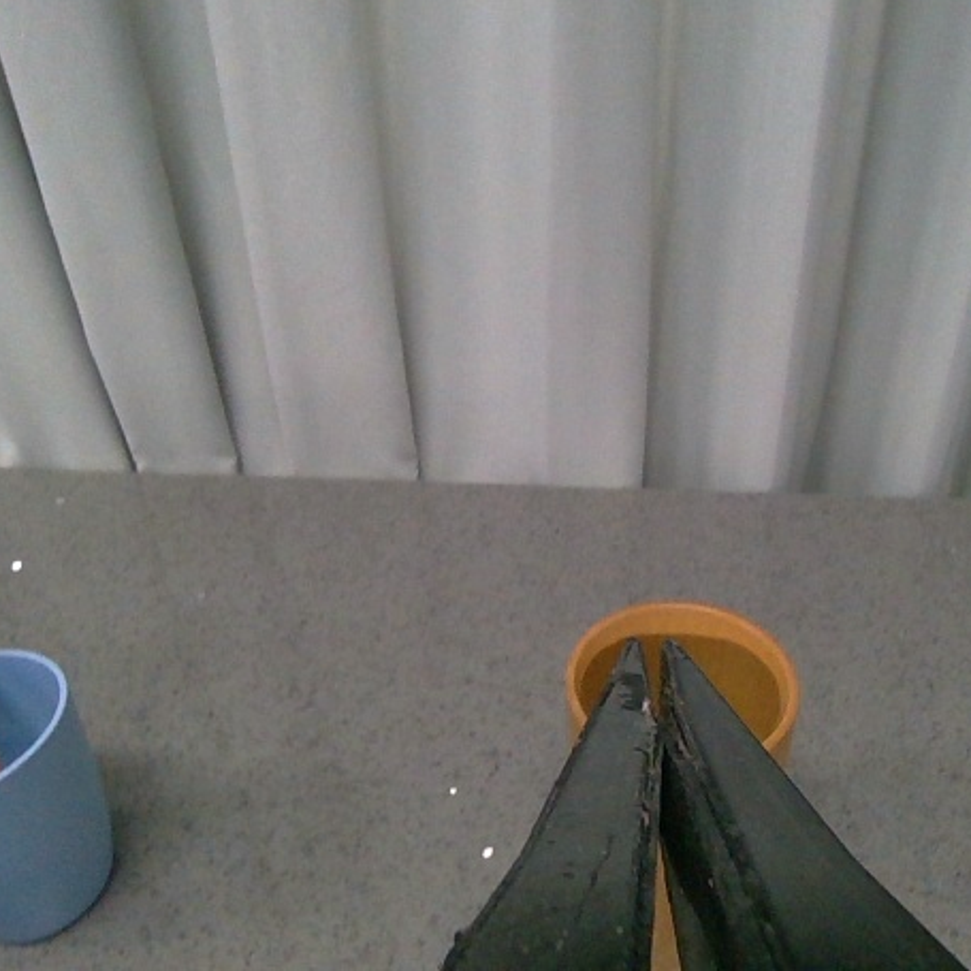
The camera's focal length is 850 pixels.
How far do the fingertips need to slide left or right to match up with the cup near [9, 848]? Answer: 8.4 inches left
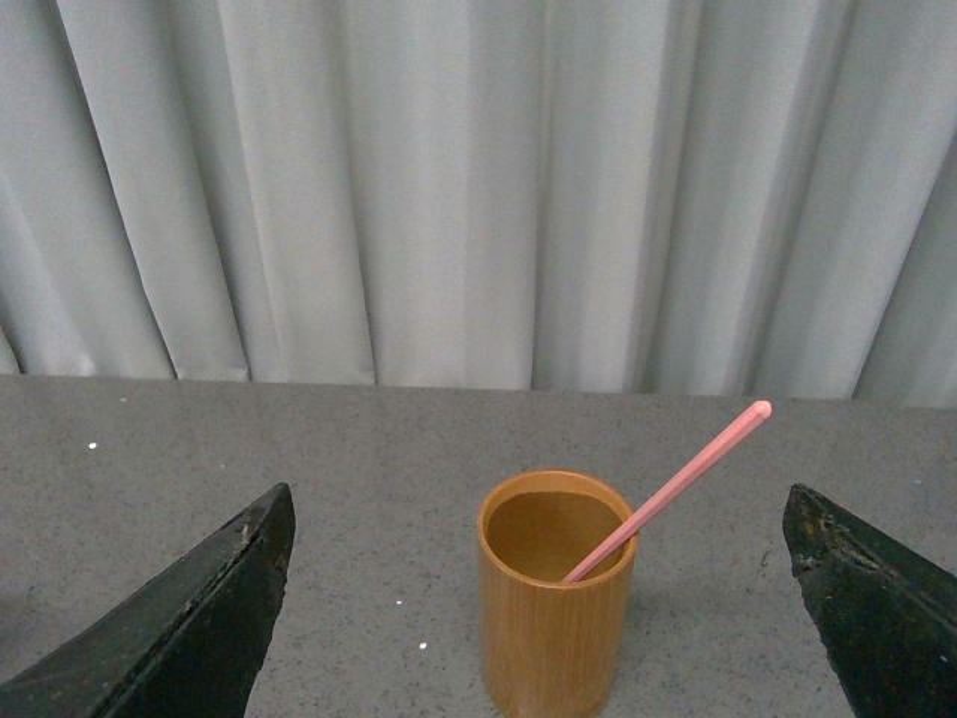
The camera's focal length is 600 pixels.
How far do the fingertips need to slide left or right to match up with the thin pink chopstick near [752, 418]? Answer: 4.1 inches right
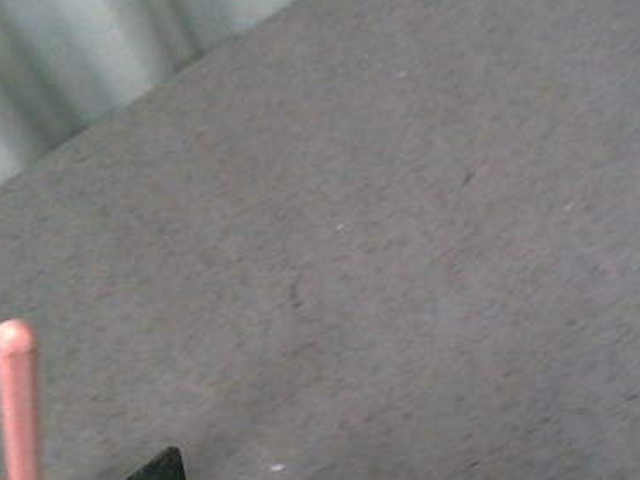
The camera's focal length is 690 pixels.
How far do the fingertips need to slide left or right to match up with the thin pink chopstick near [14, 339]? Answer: 3.5 inches left
